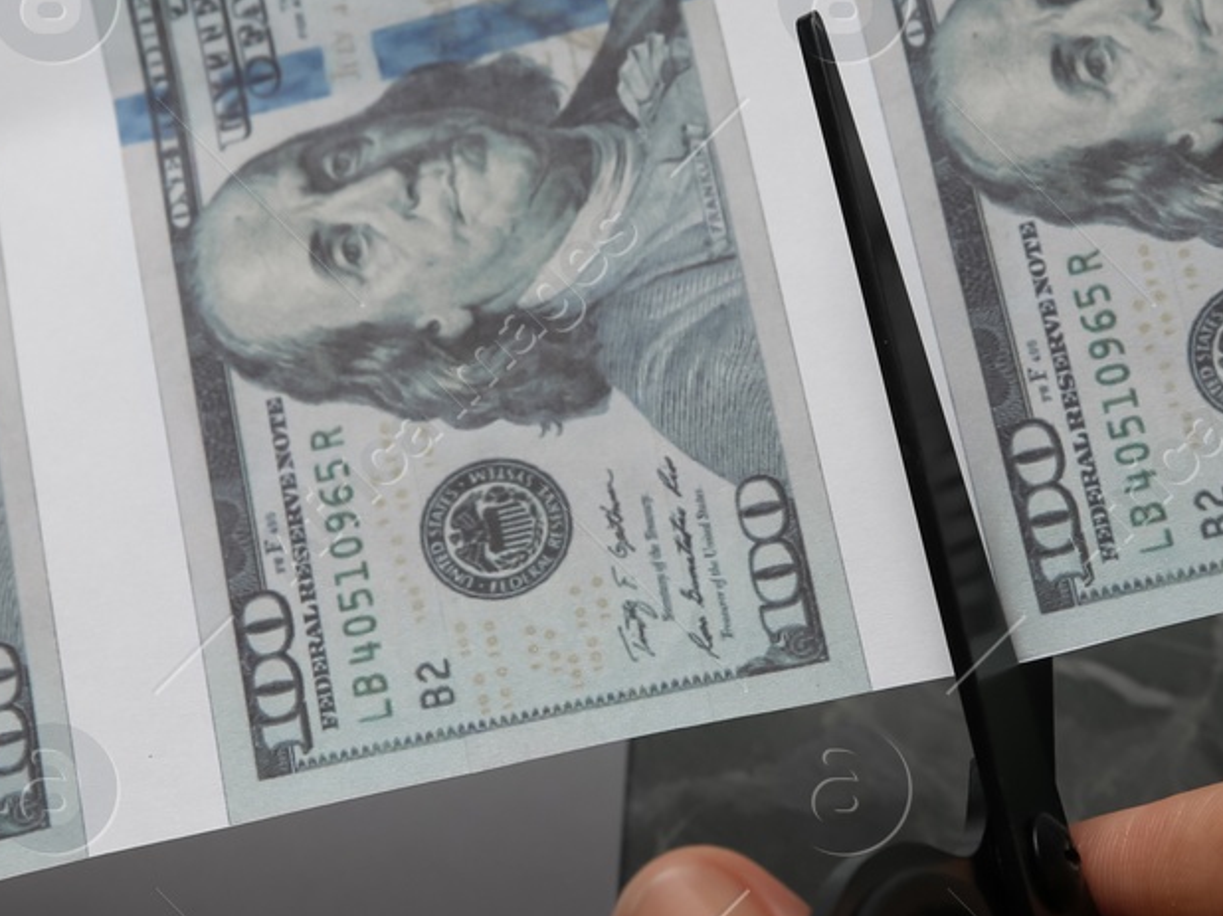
the scissor blade range from camera (centimeters):
27.9
